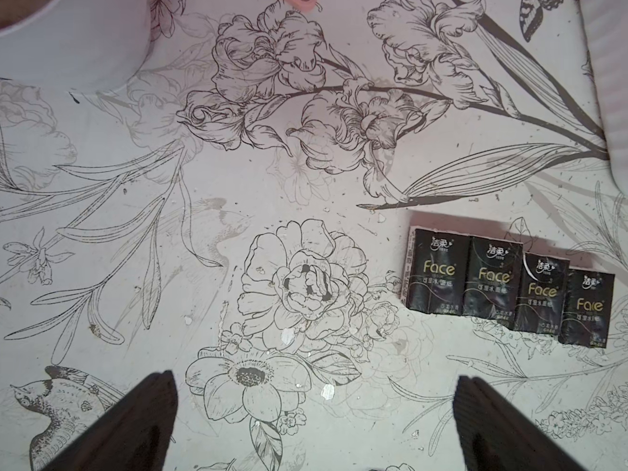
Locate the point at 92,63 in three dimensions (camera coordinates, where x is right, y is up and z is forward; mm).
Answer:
(-129, 94, 183)

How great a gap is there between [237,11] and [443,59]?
0.17 metres

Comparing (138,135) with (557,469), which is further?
(138,135)

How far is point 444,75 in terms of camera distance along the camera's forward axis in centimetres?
26.5

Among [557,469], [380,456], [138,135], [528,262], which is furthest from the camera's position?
[380,456]

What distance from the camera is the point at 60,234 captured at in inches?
9.42

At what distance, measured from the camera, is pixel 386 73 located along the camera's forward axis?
0.26m

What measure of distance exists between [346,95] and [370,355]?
0.20 metres

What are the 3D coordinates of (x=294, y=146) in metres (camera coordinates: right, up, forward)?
(-0.016, 0.068, 0.255)

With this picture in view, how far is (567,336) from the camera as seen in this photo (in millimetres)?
273

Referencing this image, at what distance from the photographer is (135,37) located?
20.0 centimetres

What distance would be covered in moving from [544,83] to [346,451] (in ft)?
1.14

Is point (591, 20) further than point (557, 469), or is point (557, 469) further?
point (591, 20)

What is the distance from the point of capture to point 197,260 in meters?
0.25

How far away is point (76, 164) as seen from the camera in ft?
0.78

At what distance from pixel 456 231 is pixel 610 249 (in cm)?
15.7

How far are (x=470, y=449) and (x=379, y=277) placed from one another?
183mm

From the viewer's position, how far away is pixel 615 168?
0.28 metres

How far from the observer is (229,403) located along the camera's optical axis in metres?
0.27

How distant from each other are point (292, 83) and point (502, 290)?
0.23 m

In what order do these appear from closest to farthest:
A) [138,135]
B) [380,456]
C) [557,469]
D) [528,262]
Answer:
[557,469] < [138,135] < [528,262] < [380,456]

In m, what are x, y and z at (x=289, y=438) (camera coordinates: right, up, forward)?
(-0.020, -0.154, 0.274)

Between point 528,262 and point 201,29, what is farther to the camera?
point 528,262
